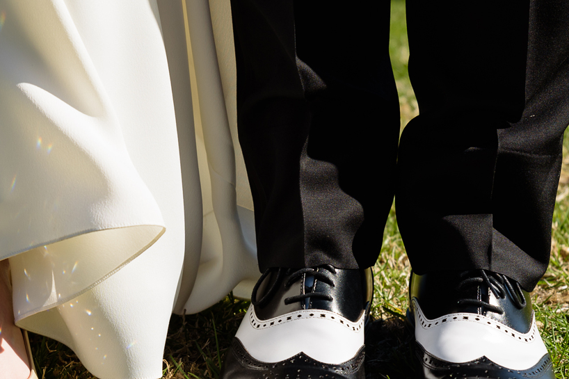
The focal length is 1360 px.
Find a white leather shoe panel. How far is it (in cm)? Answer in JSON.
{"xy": [477, 340], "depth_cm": 102.8}
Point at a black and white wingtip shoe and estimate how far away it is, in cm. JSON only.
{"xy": [299, 361], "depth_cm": 103.6}
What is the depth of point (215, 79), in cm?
116.1
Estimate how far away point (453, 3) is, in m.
1.024
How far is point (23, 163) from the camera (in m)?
1.019
